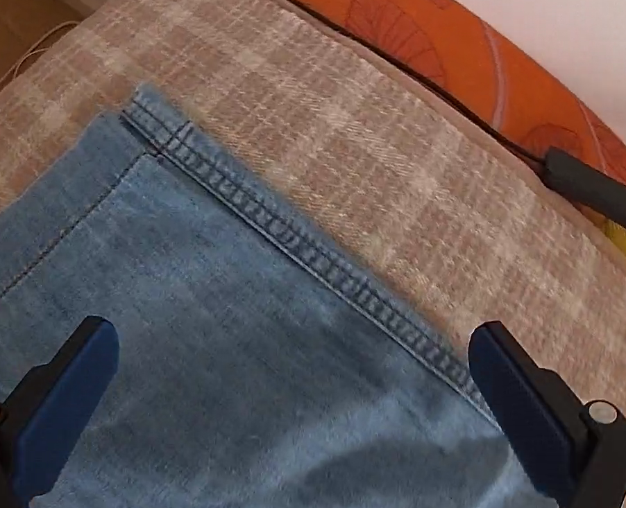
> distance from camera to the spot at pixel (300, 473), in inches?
Roughly 5 in
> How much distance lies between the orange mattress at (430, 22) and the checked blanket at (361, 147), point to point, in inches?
Roughly 4 in
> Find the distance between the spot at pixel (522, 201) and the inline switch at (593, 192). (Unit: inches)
Roughly 2 in
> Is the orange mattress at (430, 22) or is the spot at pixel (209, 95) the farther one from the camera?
The orange mattress at (430, 22)
